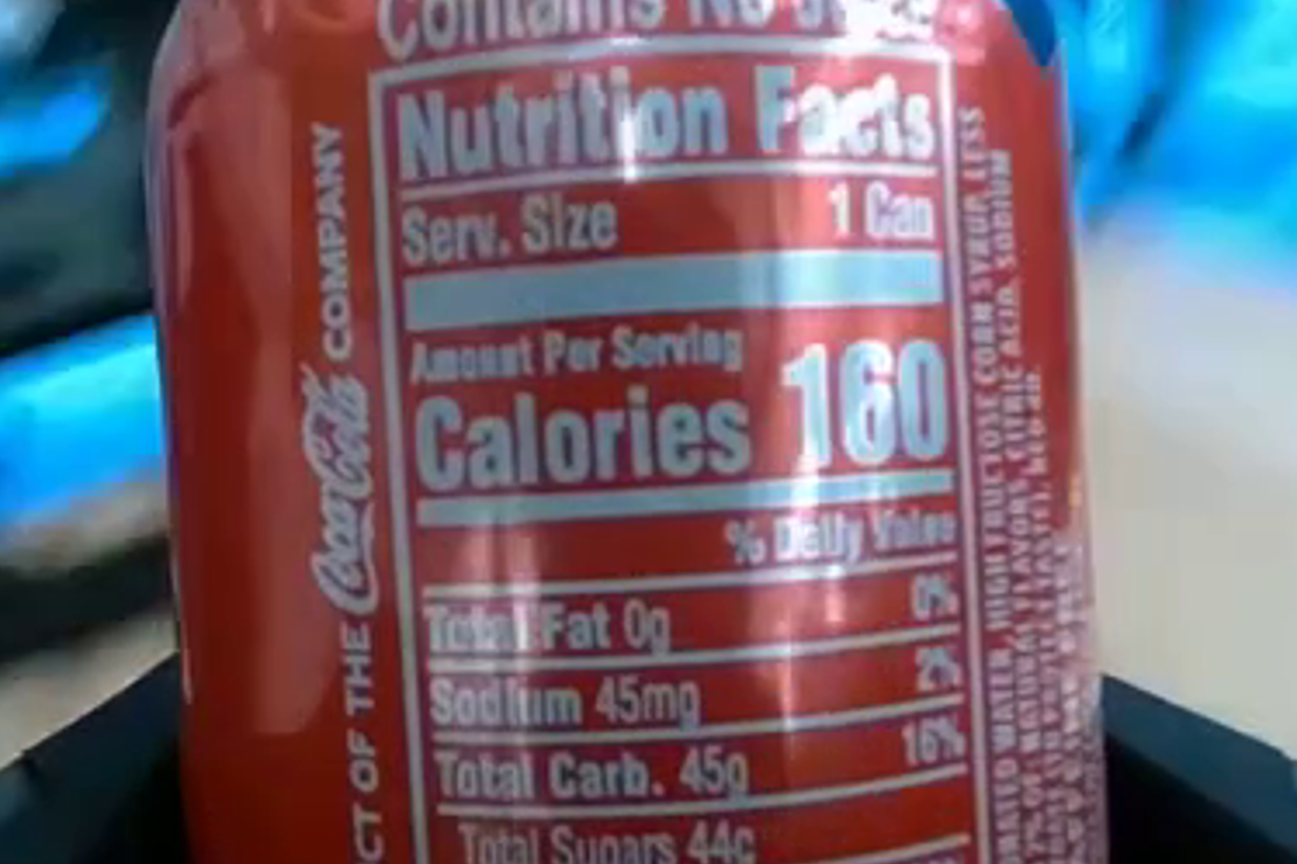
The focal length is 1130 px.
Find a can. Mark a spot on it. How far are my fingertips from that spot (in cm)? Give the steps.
Where the fingertips would meet: at (645, 661), depth ≈ 10.9 cm
Can: at (619, 237), depth ≈ 5.8 cm
Forward = object depth - fingertip depth = 5.8 - 10.9 = -5.1 cm
Right of the fingertips ≈ -0.6 cm
Down from the fingertips ≈ -3.0 cm
Straight-line distance = √(forward² + right² + down²) = √((-5.1)² + (-0.6)² + (-3.0)²) = 5.9 cm
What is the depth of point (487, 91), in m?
0.058
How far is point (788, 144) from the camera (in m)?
0.059
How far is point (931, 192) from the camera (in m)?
0.062
